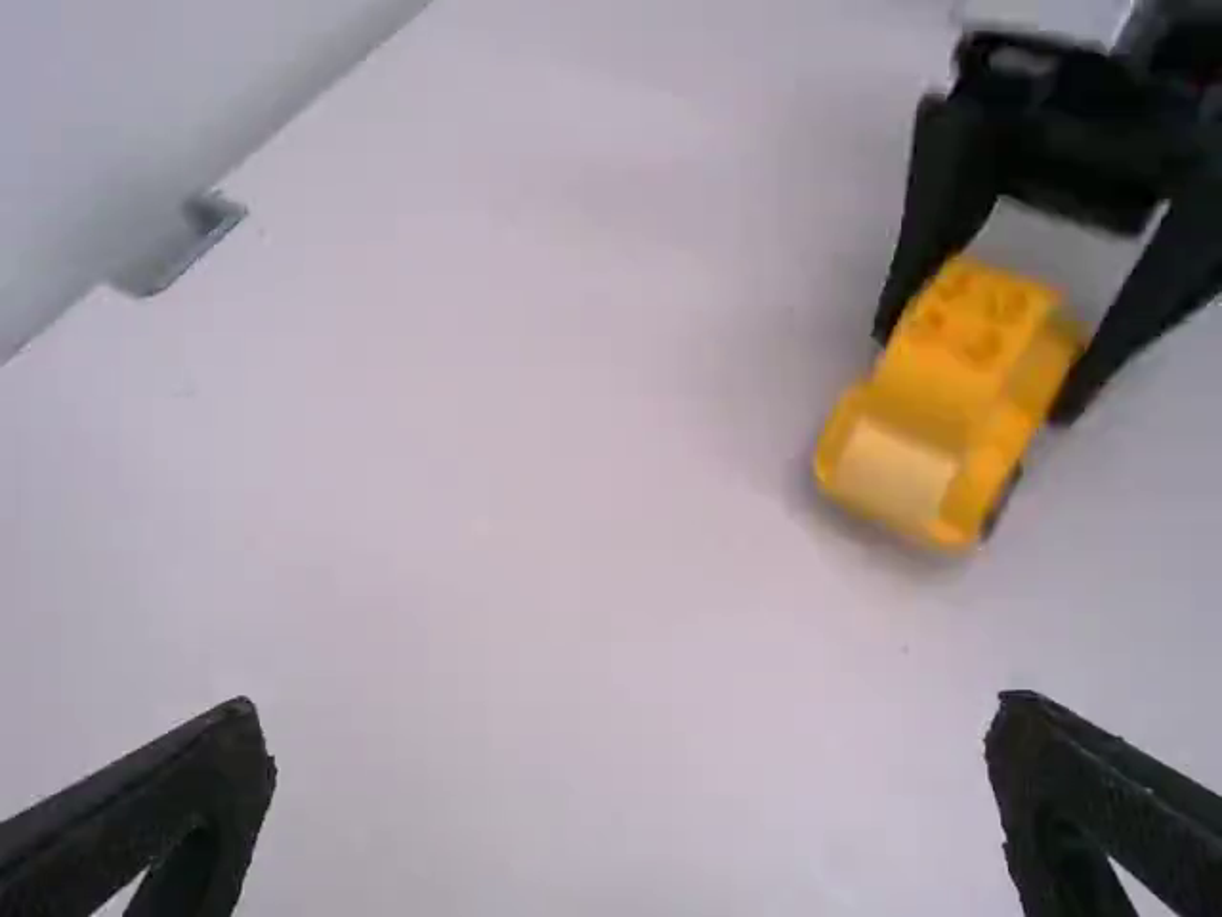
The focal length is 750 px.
Judging by the image, how wide do you think the yellow lego block is?
0.048 metres
Roughly how long would you say the yellow lego block is?
0.083 metres
